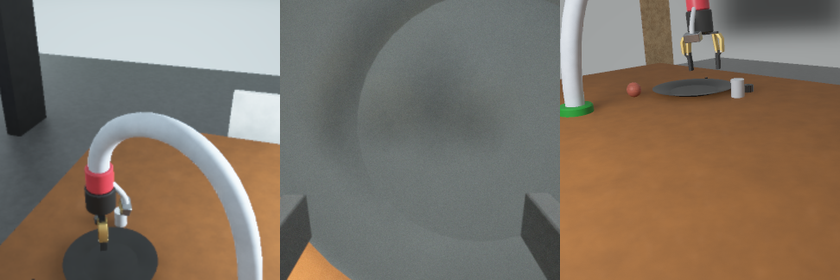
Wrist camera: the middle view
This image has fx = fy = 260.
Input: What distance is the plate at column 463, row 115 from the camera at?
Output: 14.6 centimeters
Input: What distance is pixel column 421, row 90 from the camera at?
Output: 14.3 centimeters
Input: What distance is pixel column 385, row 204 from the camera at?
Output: 16.4 centimeters
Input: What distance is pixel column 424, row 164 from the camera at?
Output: 15.6 centimeters
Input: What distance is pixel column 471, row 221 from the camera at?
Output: 16.5 centimeters
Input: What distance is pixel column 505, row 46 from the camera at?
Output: 13.5 centimeters
